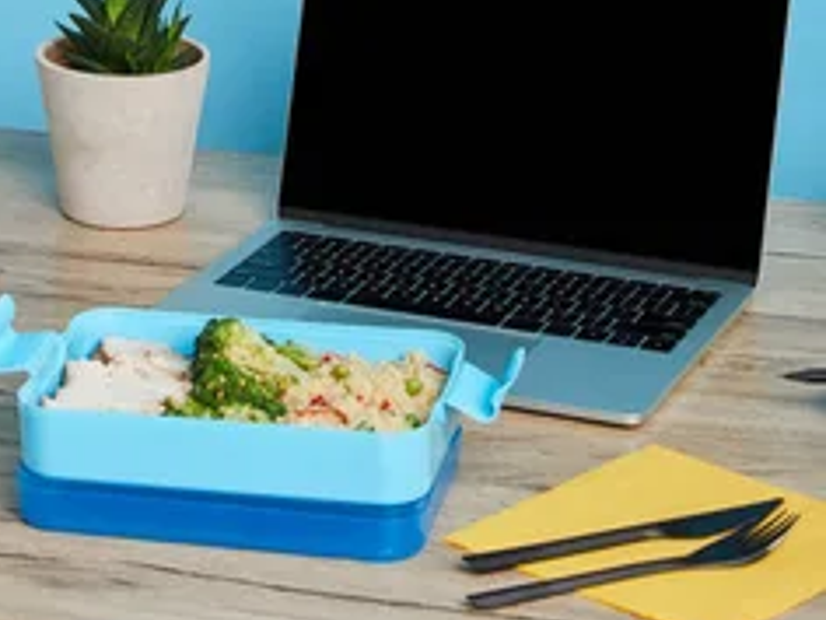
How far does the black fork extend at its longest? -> About 0.16 meters.
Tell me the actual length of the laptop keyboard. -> About 0.27 meters.
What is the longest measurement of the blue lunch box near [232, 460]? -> About 0.21 meters.
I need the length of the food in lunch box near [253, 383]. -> About 0.19 meters.
